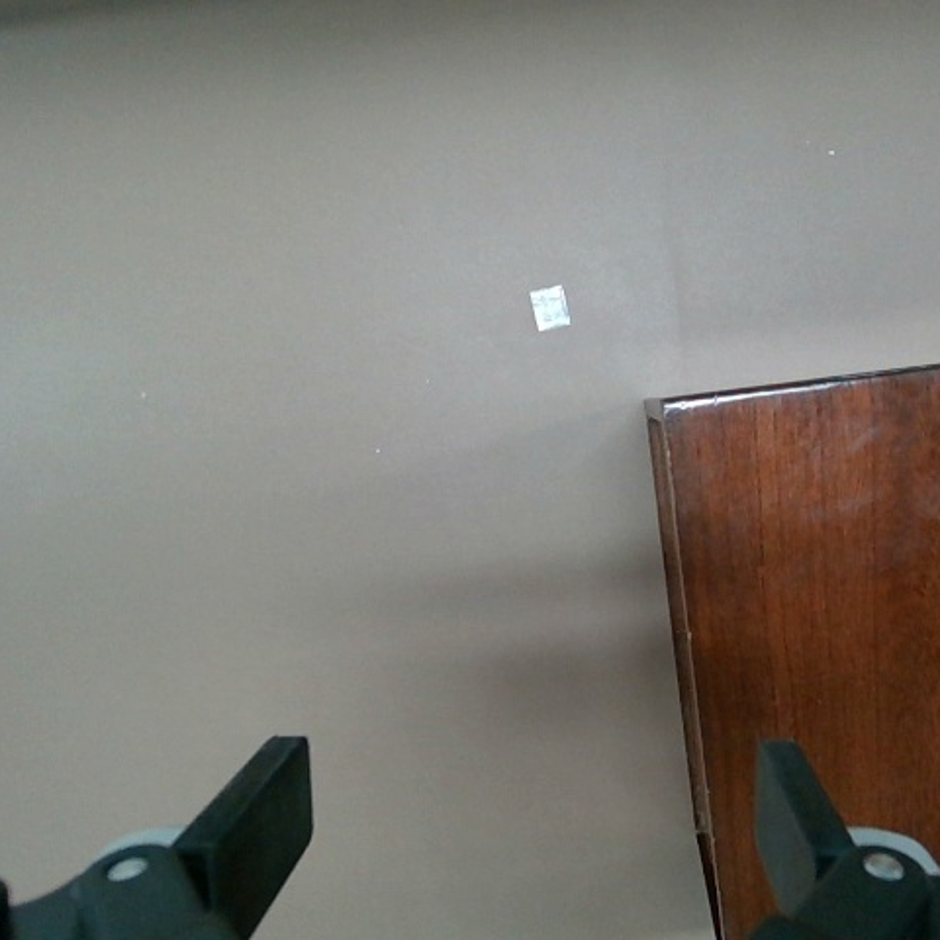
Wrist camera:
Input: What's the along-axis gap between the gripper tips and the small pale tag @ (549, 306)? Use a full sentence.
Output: Moving straight along its axis, the tool tip reaches the level of the small pale tag @ (549, 306) after 15.9 in.
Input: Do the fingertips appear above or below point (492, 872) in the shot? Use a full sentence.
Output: In the shot, the fingertips are above point (492, 872).
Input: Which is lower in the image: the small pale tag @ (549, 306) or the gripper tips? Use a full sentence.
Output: In the image, the gripper tips appear lower than the small pale tag @ (549, 306).
